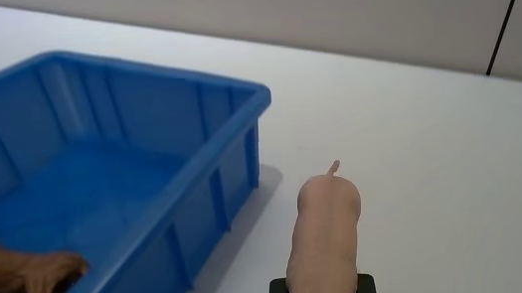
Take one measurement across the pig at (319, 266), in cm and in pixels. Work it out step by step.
True size ≈ 2.9 cm
Edges: (289, 259), (356, 276)
Apparent size = √((356 - 289)² + (276 - 259)²) = 69 px
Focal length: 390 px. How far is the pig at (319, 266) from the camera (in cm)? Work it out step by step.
Depth = focal length × true size / apparent size = 390 × 2.9 / 69 = 16.4 cm
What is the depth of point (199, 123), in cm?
28.7
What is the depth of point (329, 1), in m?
0.473
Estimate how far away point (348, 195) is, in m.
0.179
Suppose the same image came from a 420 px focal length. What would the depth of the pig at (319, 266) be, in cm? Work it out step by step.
Depth = focal length × true size / apparent size = 420 × 2.9 / 69 = 17.7 cm
